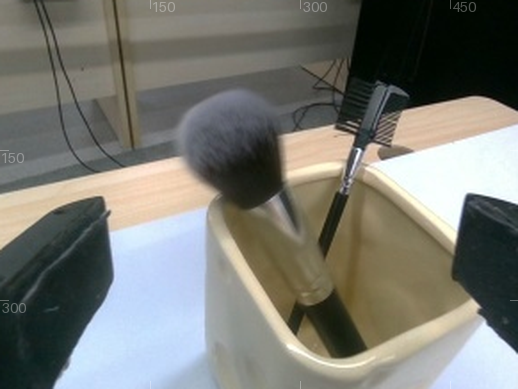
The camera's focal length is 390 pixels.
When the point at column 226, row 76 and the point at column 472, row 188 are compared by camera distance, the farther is the point at column 226, row 76.
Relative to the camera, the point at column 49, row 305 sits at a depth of 6.3 cm.
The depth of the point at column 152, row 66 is 134.7 cm.
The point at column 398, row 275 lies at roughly 17.0 cm from the camera.
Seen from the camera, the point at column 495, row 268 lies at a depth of 8.1 cm.
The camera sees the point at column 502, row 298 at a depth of 8.0 cm.
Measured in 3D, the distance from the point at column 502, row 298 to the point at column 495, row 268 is 0.6 cm.
